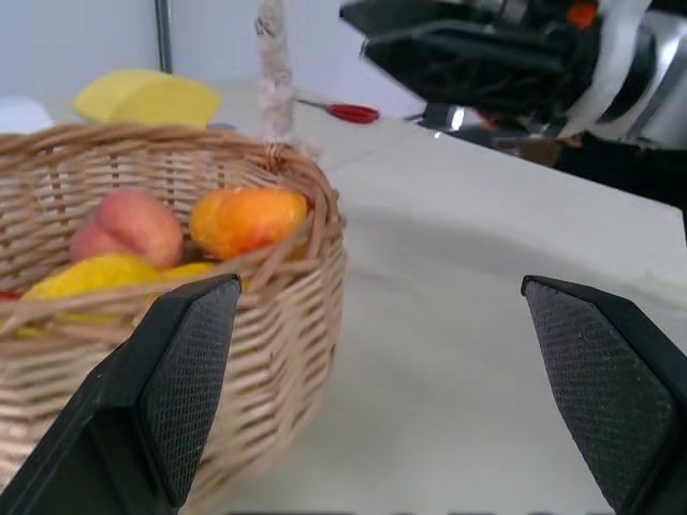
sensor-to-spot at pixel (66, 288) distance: 170 mm.
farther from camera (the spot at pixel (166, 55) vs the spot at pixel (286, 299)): The spot at pixel (166, 55).
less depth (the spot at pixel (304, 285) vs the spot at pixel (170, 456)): The spot at pixel (170, 456).
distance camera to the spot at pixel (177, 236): 243 mm.
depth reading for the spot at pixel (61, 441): 54 mm.
